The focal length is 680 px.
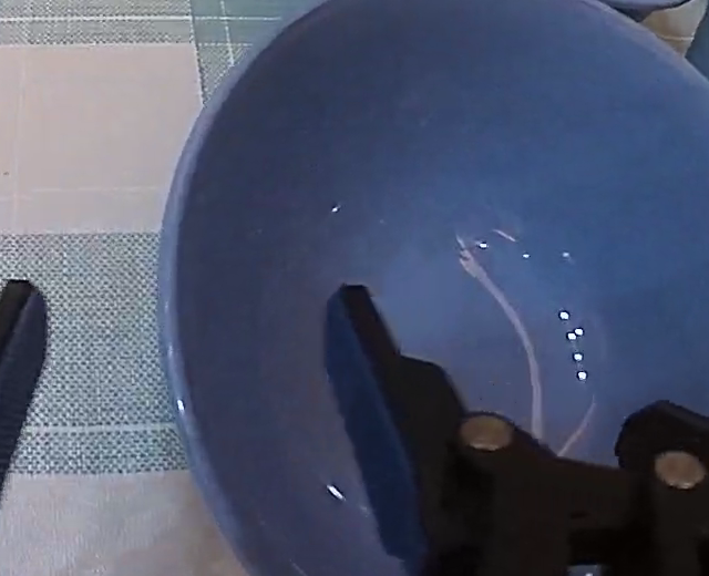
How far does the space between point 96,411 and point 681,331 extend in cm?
18.7

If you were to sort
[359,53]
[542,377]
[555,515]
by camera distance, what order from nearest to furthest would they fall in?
[555,515] → [359,53] → [542,377]

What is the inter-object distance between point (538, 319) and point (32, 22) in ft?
0.750

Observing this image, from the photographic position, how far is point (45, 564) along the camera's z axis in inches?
6.93

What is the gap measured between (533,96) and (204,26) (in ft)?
0.474

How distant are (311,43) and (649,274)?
137mm

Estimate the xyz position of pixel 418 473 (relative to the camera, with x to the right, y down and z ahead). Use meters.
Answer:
(0.009, 0.023, 0.083)

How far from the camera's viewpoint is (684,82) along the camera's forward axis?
18.7 cm

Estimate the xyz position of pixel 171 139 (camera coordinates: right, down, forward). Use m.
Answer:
(-0.068, -0.055, 0.239)

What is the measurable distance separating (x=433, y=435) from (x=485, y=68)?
0.448 feet

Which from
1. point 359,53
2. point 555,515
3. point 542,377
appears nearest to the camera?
point 555,515

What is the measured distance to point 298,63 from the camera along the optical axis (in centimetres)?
15.6

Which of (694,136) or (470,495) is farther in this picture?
(694,136)

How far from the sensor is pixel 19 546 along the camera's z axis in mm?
175

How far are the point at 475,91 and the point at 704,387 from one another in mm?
121

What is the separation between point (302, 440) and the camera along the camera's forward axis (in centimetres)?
18.7

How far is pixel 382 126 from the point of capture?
0.626 ft

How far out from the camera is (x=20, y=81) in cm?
22.7

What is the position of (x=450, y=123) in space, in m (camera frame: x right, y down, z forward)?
(0.030, -0.049, 0.203)

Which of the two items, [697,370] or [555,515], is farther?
[697,370]

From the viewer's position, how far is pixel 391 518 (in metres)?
0.087

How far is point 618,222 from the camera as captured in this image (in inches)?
8.52
